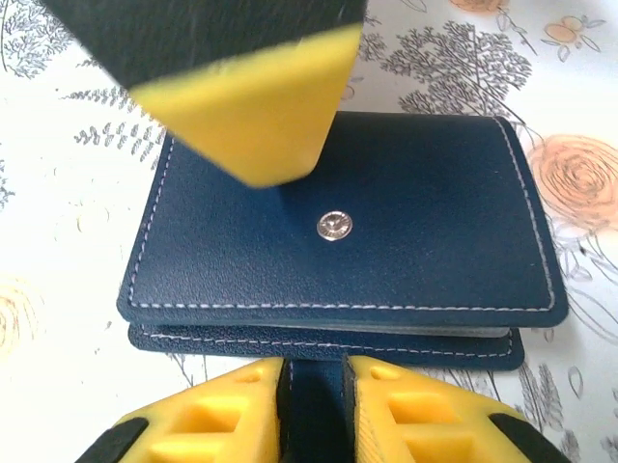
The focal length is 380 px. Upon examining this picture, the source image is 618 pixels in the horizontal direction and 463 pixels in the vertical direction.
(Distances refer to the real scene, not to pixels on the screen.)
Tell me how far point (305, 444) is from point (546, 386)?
6.5 cm

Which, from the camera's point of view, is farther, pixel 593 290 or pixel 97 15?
pixel 593 290

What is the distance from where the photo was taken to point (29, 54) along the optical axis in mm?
154

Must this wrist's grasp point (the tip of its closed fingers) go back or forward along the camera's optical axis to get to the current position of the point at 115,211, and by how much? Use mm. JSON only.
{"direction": "forward", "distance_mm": 28}

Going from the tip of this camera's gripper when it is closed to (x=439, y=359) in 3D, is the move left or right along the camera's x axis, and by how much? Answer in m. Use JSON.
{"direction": "right", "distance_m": 0.032}

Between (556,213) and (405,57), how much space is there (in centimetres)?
8.5

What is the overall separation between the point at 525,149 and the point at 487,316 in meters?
0.081

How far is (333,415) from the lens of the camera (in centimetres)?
9.3

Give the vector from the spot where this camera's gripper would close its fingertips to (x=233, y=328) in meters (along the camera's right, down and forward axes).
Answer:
(-0.021, -0.011, 0.004)

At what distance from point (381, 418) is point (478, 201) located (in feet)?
0.199

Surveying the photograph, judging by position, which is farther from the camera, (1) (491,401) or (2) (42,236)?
(2) (42,236)

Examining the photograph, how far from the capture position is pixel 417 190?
0.100m

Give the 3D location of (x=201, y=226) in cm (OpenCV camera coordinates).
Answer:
(-2.8, -0.1, 9.7)

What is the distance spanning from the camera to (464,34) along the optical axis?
162 mm

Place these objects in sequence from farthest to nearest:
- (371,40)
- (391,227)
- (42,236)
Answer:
1. (371,40)
2. (42,236)
3. (391,227)

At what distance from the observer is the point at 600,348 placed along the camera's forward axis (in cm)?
10.3

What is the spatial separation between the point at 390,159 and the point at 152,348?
0.082 metres

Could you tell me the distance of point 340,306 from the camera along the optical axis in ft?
0.275

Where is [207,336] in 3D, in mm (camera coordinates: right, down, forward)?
(-27, 27, 97)

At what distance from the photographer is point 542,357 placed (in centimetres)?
10.2

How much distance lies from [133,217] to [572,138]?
0.511ft

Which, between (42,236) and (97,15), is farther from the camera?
(42,236)

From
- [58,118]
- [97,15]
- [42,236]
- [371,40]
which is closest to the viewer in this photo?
[97,15]

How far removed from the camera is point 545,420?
0.311 ft

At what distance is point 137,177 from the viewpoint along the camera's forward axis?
5.01 inches

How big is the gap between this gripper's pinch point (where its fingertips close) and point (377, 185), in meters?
0.051

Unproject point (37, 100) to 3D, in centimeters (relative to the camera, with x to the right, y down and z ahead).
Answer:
(-10.5, -5.0, 14.3)
